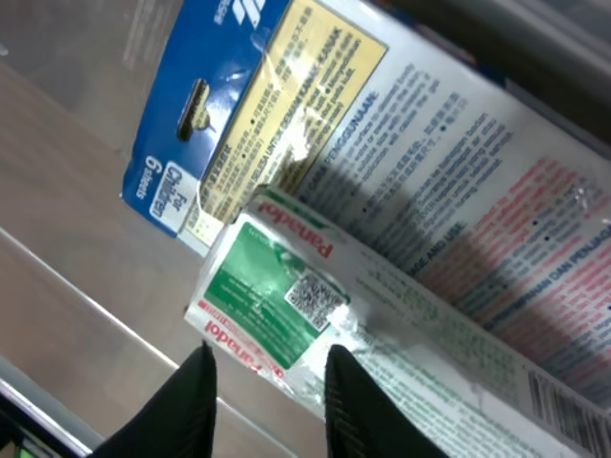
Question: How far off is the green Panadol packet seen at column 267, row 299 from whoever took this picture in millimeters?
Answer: 112 millimetres

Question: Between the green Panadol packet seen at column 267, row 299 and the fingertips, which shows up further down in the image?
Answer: the fingertips

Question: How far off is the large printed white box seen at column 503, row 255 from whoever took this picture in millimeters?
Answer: 108 millimetres

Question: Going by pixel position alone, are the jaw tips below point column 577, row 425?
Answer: no

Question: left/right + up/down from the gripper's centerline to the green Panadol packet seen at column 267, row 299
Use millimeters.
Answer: 1 millimetre left, 7 millimetres up

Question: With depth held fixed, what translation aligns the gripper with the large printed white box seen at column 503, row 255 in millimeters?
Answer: 61 millimetres right, 20 millimetres up

